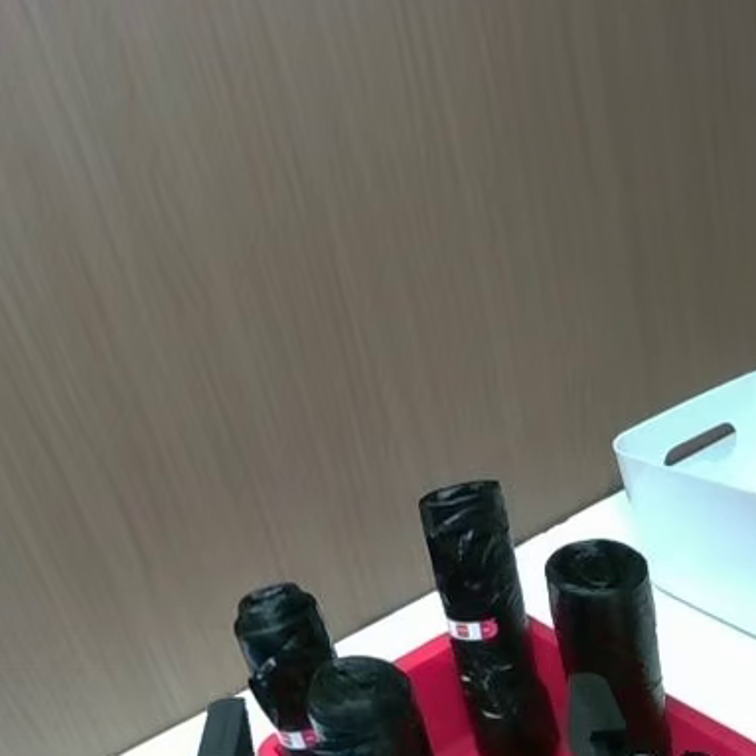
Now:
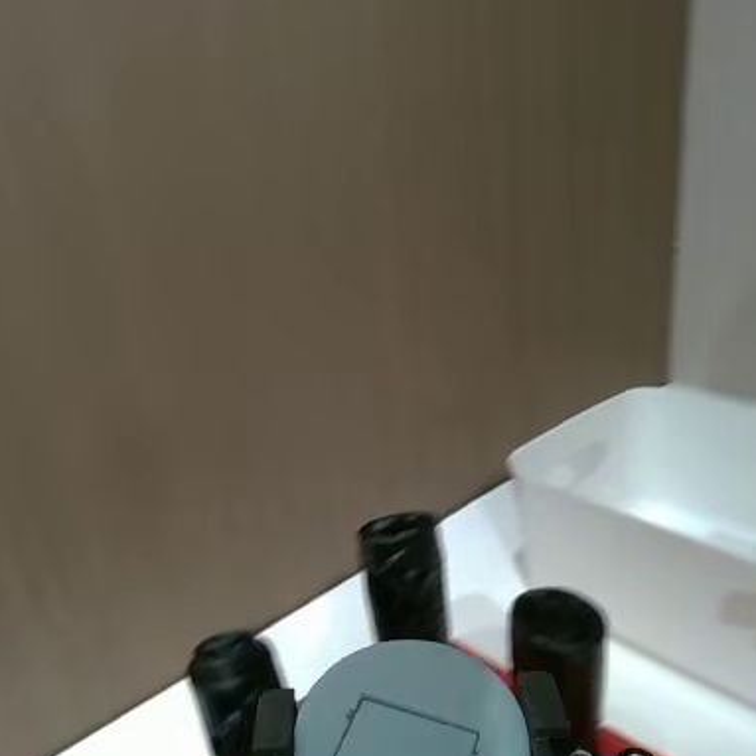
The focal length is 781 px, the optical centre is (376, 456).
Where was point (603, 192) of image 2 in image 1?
[734, 163]
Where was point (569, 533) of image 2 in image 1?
[678, 512]
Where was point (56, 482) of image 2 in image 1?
[160, 466]
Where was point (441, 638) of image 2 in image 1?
[509, 612]
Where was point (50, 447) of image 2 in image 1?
[153, 432]
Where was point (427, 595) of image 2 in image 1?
[489, 561]
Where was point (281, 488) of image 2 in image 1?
[384, 477]
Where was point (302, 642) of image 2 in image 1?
[409, 631]
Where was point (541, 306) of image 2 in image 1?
[668, 289]
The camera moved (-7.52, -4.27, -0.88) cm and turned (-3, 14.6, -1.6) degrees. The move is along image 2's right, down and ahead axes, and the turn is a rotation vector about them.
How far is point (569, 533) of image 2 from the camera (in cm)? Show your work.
Same point in image 1: (678, 512)
Lens distortion: small
Without the rotation = (678, 512) rotated by (3, -14.6, 1.6) degrees = (464, 474)
Disparity in x = 464 - 569 = -105 px
Pixels from centre = 464 - 376 = 88 px
Depth = (focal length * move right - pixels from centre * move ahead) / disparity = (781 * (-7.52) - 88 * (-0.88)) / (-105) = (-5873.12 - (-77.44)) / (-105) = -5795.68 / (-105) = 55.2 cm
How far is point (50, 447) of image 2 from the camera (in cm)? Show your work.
Same point in image 1: (153, 432)
Lens distortion: small
Without the rotation = (153, 432) rotated by (3, -14.6, 1.6) degrees = (-84, 376)
Disparity in x = -84 - 50 = -134 px
Pixels from centre = -84 - 376 = -460 px
Depth = (focal length * move right - pixels from centre * move ahead) / disparity = (781 * (-7.52) - (-460) * (-0.88)) / (-134) = (-5873.12 - 404.8) / (-134) = -6277.92 / (-134) = 46.9 cm
